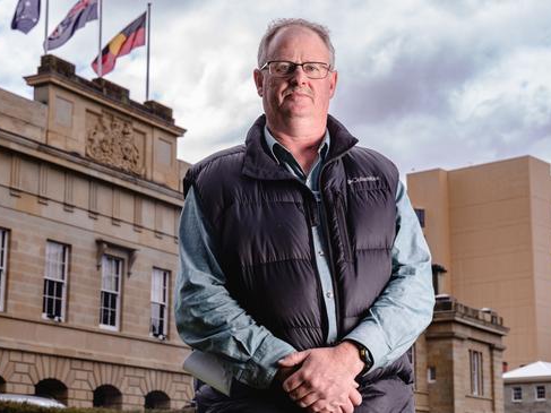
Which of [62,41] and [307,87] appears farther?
[62,41]

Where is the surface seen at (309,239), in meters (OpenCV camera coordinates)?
(0.12, 0.11, 3.51)

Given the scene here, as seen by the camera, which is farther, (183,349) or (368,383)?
(183,349)

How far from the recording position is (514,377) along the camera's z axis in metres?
79.9

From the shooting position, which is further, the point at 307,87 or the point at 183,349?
the point at 183,349

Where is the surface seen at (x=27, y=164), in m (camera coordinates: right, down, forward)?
(-7.71, -1.30, 31.87)

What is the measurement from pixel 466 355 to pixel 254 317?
5369cm

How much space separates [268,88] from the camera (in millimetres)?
3778

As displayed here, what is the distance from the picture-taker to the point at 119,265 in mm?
35974

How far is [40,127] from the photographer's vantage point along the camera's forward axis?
32598mm

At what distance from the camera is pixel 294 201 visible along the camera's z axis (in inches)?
140

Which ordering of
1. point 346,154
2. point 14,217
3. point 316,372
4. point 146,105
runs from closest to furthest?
point 316,372 → point 346,154 → point 14,217 → point 146,105

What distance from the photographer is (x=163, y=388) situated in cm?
3730

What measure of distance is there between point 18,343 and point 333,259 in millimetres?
28588

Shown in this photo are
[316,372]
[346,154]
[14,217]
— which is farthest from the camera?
[14,217]

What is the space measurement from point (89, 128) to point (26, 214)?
4.47m

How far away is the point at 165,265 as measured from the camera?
125ft

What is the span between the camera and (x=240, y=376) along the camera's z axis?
334 centimetres

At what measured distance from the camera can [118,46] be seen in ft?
118

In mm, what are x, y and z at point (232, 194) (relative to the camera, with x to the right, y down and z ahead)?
(-151, -44, 3618)

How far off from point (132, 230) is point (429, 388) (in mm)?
23769

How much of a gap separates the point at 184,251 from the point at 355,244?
609 mm

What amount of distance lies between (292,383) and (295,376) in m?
0.03
